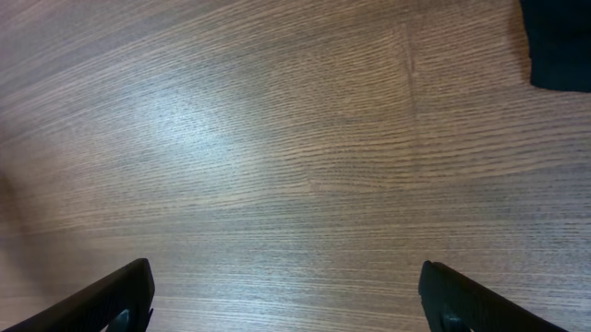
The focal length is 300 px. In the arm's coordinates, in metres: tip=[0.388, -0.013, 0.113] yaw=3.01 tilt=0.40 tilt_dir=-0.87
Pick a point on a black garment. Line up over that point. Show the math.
Black garment: pixel (557, 18)
Spot straight below the gripper: (346, 187)
Offset right in the image ≈ 0.108 m
Offset up in the image ≈ 0.101 m
Image right, in the arm's axes = (cos(yaw), sin(yaw)) = (cos(3.01), sin(3.01)) = (-0.991, 0.131)
Image up, in the arm's axes = (-sin(yaw), cos(yaw)) = (-0.131, -0.991)
Move = offset right * image right + offset up * image up = 0.108 * (-0.991, 0.131) + 0.101 * (-0.131, -0.991) = (-0.120, -0.086) m
Goal = tip + move = (0.388, -0.013) + (-0.120, -0.086) = (0.268, -0.099) m
Length of the move = sqrt((-0.120)^2 + (-0.086)^2) = 0.148 m
Lined up before moving (within 0.02 m)? 0.148 >= 0.02, so no
